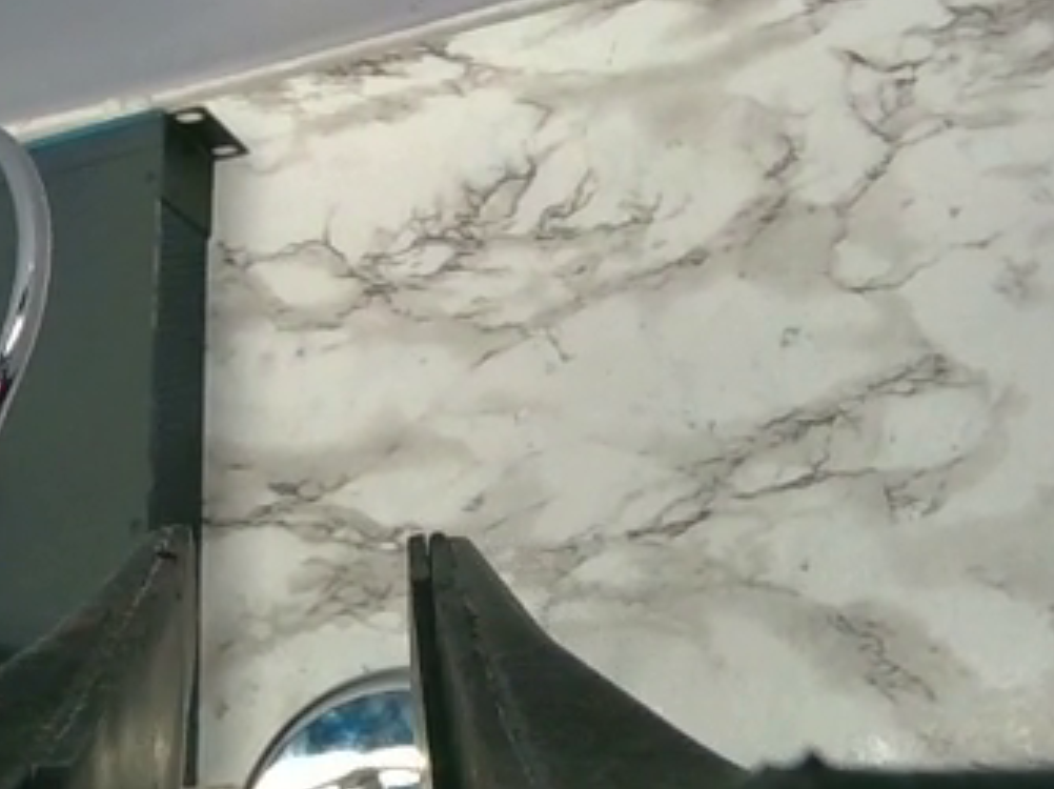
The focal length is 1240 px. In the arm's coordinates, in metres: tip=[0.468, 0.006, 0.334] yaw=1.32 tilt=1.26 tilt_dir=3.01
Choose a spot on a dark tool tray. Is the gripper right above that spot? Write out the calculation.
Dark tool tray: at (96, 456)
Going straight down, the gripper lands at: (703, 765)
Offset right in the image ≈ -0.222 m
Offset up in the image ≈ 0.129 m
Image right, in the arm's axes = (cos(yaw), sin(yaw)) = (cos(1.32), sin(1.32)) = (0.248, 0.969)
Image up, in the arm's axes = (-sin(yaw), cos(yaw)) = (-0.969, 0.248)
Move = offset right × image right + offset up × image up = -0.222 × (0.248, 0.969) + 0.129 × (-0.969, 0.248) = (-0.180, -0.183) m
New position = tip + move = (0.468, 0.006) + (-0.180, -0.183) = (0.288, -0.177) m
Distance to move = √((-0.180)² + (-0.183)²) = 0.257 m
Lined up (within 0.02 m)? 0.257 ≥ 0.02, so no
